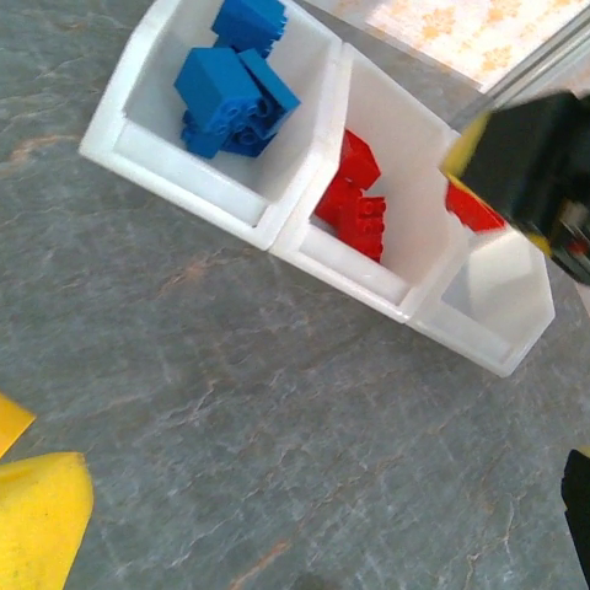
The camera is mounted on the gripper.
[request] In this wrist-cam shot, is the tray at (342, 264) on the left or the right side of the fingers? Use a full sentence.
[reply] Relative to my fingers, the tray at (342, 264) is on my right.
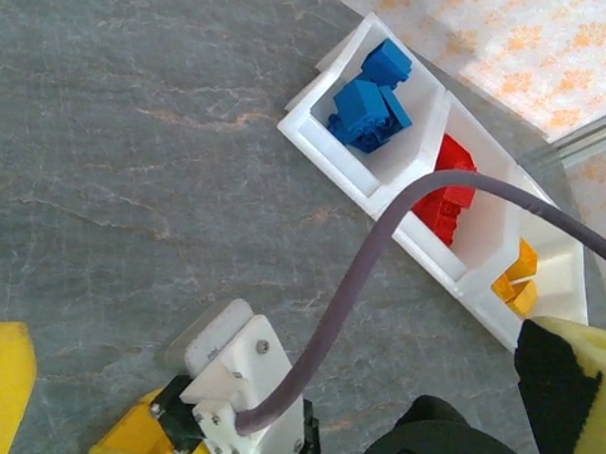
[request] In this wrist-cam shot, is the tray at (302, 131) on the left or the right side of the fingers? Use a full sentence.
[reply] Relative to my fingers, the tray at (302, 131) is on my right.
